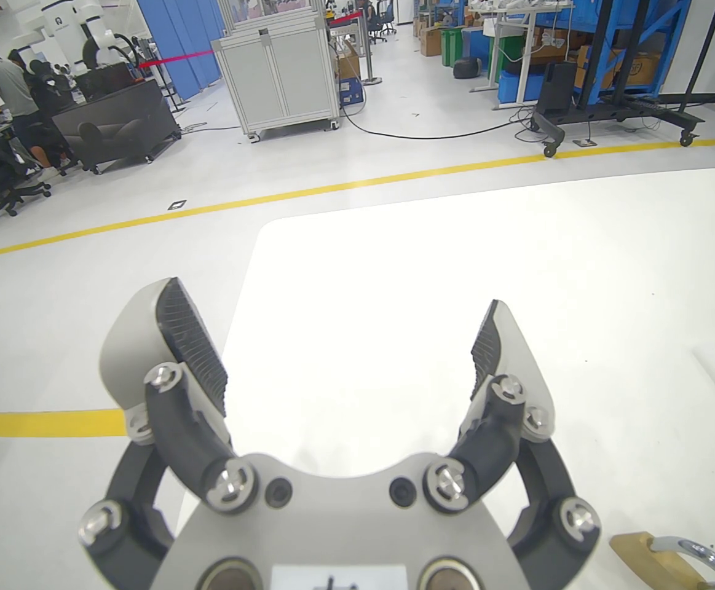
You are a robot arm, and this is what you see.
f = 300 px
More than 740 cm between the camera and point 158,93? No.
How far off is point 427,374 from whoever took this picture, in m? 0.264 m.
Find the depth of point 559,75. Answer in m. 1.836 m.
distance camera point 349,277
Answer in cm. 36.0 cm.
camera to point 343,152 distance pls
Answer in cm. 250.6 cm.
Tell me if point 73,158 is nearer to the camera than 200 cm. No.
